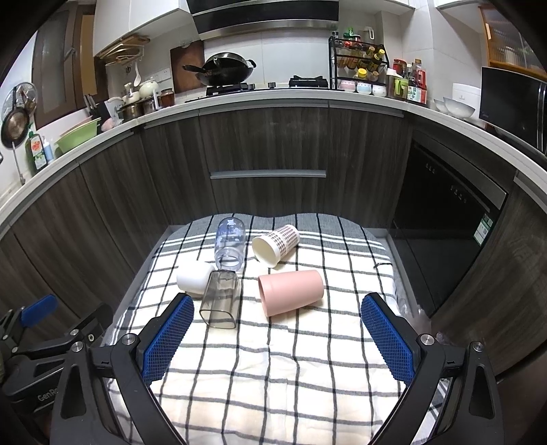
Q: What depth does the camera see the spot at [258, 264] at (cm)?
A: It's roughly 46 centimetres from the lens.
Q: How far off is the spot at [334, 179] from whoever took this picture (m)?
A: Around 0.98 metres.
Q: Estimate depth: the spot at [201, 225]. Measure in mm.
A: It's roughly 591 millimetres from the lens.
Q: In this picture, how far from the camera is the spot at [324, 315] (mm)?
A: The spot at [324, 315] sits about 356 millimetres away.
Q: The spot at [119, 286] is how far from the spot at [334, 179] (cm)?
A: About 120 centimetres.
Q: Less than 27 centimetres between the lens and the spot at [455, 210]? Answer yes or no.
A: no
